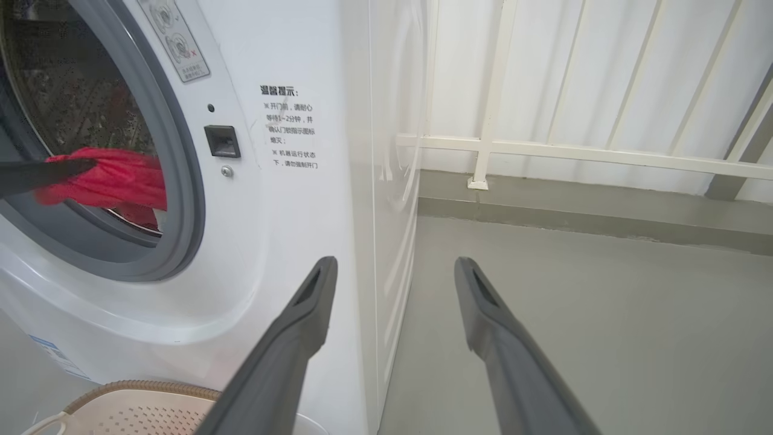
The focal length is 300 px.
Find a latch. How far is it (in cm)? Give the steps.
Location: (221, 141)
Opposite edges: (218, 126), (226, 157)
Apparent span = √((226 − 218)² + (157 − 126)²) = 32 px
Actual span ≈ 2.2 cm
Distance = focal length × actual span ÷ apparent span = 300 × 2.2 ÷ 32 = 20.6 cm
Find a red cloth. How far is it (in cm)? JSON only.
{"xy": [109, 176], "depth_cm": 29.6}
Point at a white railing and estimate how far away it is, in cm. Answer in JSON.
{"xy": [574, 150], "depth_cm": 101.2}
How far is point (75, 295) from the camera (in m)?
0.393
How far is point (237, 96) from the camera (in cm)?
17.6
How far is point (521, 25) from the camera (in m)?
0.956
